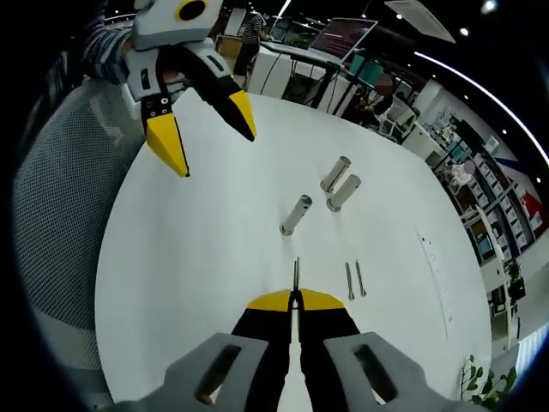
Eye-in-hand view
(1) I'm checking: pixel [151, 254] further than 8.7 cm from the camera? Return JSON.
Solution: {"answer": true}
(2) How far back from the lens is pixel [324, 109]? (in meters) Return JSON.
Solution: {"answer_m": 1.788}
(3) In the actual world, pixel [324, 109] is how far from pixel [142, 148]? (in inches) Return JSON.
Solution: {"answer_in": 78.3}
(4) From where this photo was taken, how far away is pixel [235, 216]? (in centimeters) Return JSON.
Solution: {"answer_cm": 21.6}
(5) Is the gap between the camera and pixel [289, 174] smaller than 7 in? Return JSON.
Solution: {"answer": false}
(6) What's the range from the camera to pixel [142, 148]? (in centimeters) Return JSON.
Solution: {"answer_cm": 22.1}
